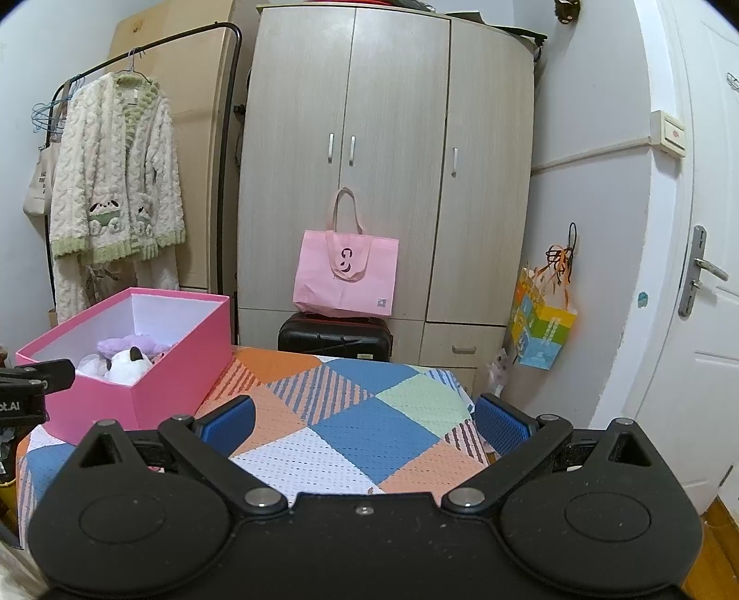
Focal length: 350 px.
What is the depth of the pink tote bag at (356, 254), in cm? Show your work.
Actual size ≈ 31.0 cm
Edges: (301, 247), (396, 259)
Size in pixels = √((396 - 301)² + (259 - 247)²) = 96 px
Distance from the camera = focal length × actual size / size in pixels = 350 × 31.0 / 96 = 113.0 cm
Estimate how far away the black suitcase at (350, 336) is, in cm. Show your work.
Actual size ≈ 35.1 cm
Edges: (280, 330), (392, 341)
Size in pixels = √((392 - 280)² + (341 - 330)²) = 113 px
Distance from the camera = focal length × actual size / size in pixels = 350 × 35.1 / 113 = 108.7 cm
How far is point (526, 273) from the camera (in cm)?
96.9
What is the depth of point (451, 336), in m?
1.298
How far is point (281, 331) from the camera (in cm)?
105.6
